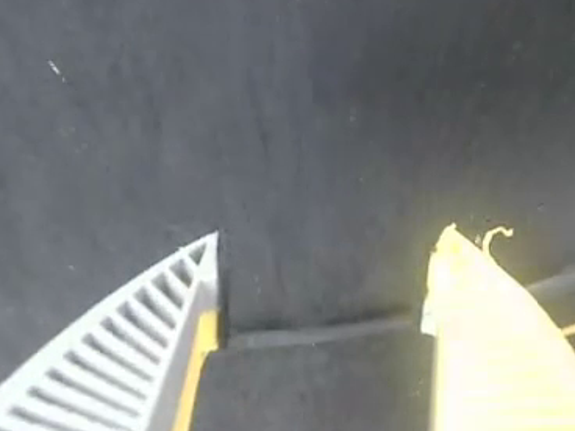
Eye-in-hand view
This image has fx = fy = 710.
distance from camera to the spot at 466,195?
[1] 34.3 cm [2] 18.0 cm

2

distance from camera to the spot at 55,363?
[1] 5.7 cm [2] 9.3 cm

2

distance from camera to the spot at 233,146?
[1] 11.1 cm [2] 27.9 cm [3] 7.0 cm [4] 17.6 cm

4

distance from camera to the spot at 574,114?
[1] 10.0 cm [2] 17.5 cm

2

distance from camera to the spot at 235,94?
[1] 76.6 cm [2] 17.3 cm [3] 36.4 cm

2

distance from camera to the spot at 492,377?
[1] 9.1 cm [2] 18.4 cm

1

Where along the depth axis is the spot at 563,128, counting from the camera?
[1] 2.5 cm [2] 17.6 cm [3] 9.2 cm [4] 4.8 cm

2

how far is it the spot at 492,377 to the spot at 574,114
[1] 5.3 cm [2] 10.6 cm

2

